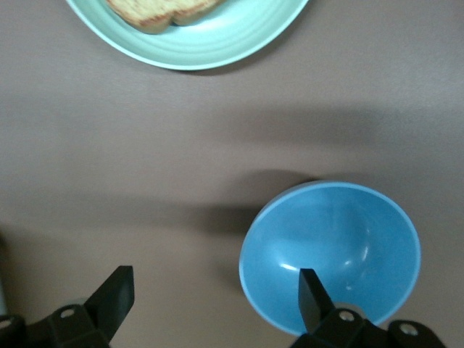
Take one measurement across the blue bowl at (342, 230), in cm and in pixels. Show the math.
Real size: about 13.6 cm
Edge pixels: (239, 267), (419, 243)
Apparent size = sqrt((419 - 239)^2 + (267 - 243)^2) = 182 px
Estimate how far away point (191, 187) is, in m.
0.257
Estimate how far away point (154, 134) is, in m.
0.245
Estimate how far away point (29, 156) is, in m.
0.253
